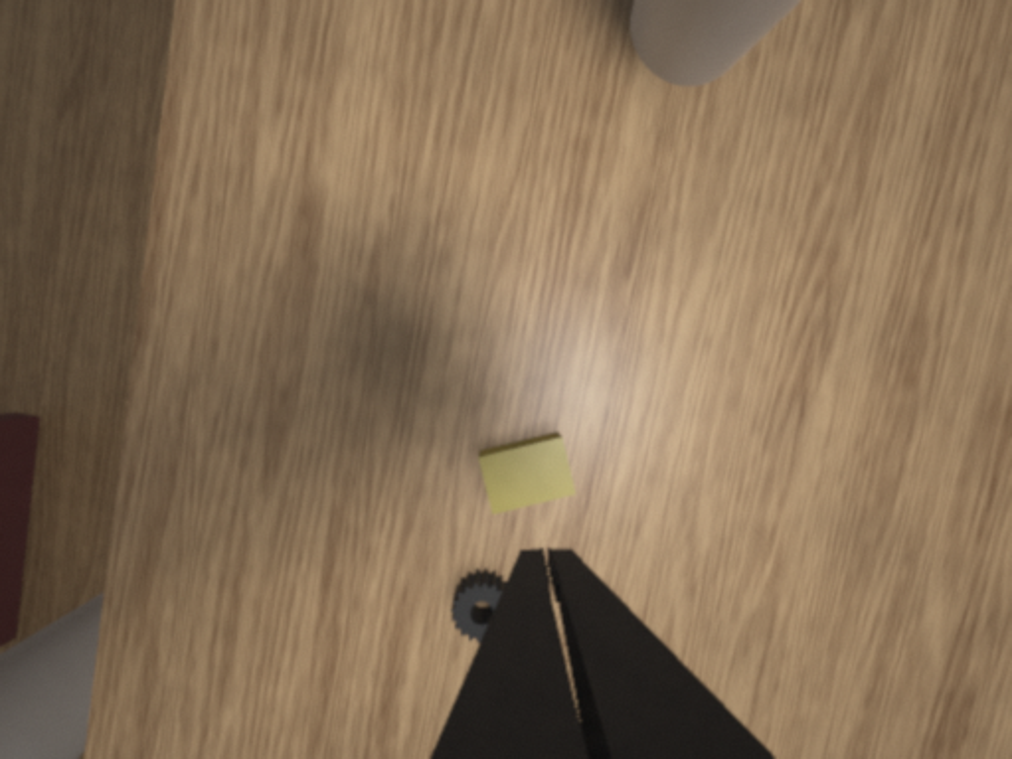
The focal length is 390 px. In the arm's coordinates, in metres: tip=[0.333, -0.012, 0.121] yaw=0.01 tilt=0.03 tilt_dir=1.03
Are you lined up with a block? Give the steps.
Block: at (526, 473)
Going straight down, the gripper lands at: (522, 459)
Error right in the image: about 0.002 m
Error up in the image: about -0.007 m
Image right, in the arm's axes = (cos(yaw), sin(yaw)) = (cos(0.01), sin(0.01)) = (1.000, 0.010)
Image up, in the arm's axes = (-sin(yaw), cos(yaw)) = (-0.010, 1.000)
Move = error right * image right + error up * image up = 0.002 * (1.000, 0.010) + (-0.007) * (-0.010, 1.000) = (0.002, -0.007) m
Target = tip + move = (0.333, -0.012) + (0.002, -0.007) = (0.335, -0.019) m
Distance to move = sqrt(0.002^2 + (-0.007)^2) = 0.007 m
Lined up (within 0.02 m)? 0.007 < 0.02, so yes
